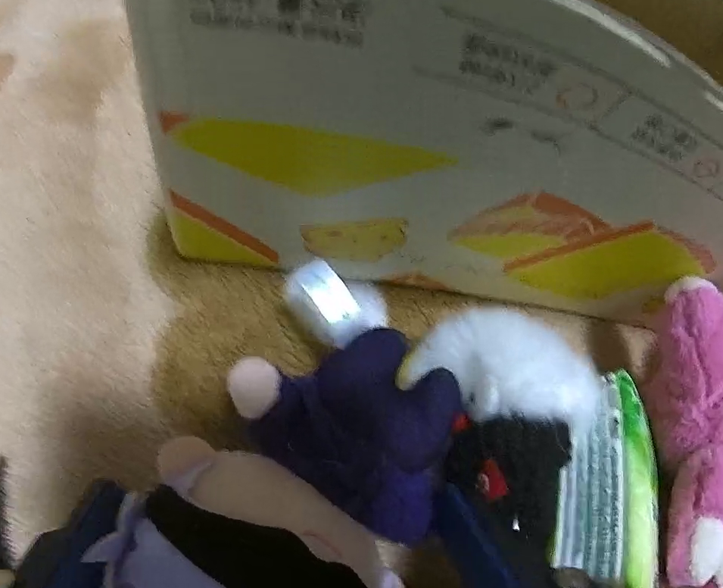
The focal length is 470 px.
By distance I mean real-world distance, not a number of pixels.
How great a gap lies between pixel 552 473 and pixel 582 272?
6.4 cm

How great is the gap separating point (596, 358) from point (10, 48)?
29.9 cm

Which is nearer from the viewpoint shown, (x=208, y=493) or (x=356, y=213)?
(x=208, y=493)

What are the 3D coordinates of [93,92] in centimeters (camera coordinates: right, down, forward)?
(-10.5, -8.8, 15.8)

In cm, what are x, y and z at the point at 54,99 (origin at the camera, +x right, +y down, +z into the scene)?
(-12.2, -8.7, 15.3)

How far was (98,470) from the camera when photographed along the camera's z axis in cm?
11.0

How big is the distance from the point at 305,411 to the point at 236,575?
0.04m

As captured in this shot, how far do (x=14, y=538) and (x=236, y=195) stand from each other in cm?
11.7

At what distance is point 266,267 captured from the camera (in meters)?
0.14

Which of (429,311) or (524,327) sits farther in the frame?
(429,311)

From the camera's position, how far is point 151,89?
2.80 inches

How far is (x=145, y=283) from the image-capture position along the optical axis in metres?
0.14

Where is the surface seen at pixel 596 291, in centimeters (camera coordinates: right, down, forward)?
(8.3, -0.3, 15.0)

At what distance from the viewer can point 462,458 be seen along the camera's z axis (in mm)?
106

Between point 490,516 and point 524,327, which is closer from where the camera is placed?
point 490,516

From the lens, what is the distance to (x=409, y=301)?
0.16 metres

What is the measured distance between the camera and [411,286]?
6.09 inches

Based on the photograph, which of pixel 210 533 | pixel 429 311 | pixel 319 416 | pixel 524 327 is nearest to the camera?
pixel 210 533

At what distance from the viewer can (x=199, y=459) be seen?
0.09 m

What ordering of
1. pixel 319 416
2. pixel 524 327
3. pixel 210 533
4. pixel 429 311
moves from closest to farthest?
pixel 210 533, pixel 319 416, pixel 524 327, pixel 429 311

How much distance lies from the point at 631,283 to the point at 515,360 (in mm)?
67

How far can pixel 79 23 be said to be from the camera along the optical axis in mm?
173

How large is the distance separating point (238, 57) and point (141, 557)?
9.2cm
